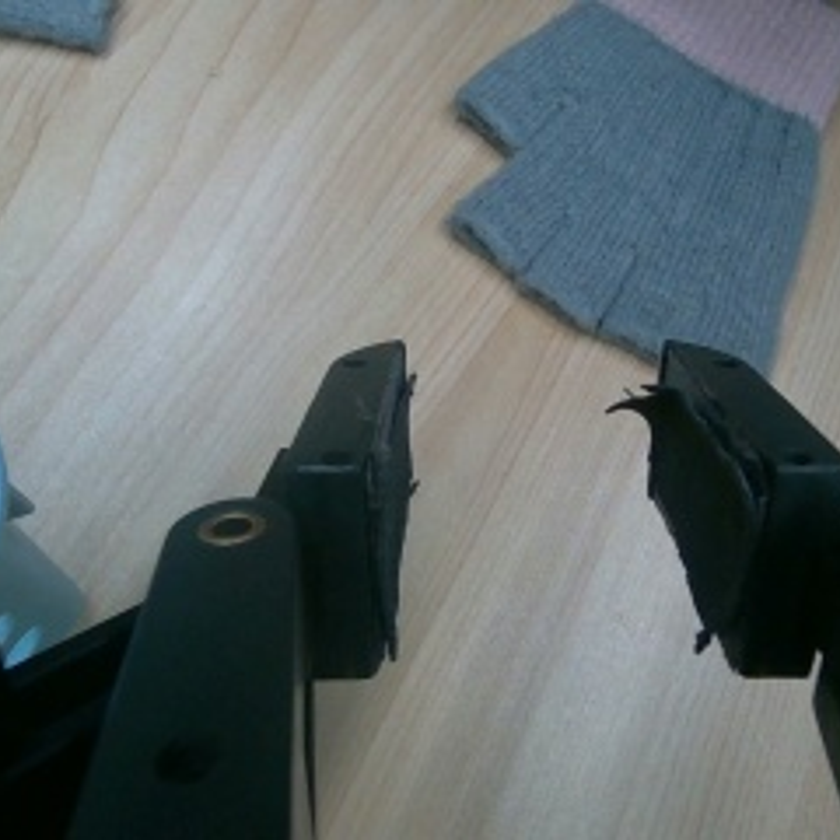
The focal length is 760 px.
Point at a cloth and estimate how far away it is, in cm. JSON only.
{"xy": [638, 215], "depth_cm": 21.3}
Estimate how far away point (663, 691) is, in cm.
16.9
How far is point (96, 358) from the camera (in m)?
0.17
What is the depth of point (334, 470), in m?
0.08
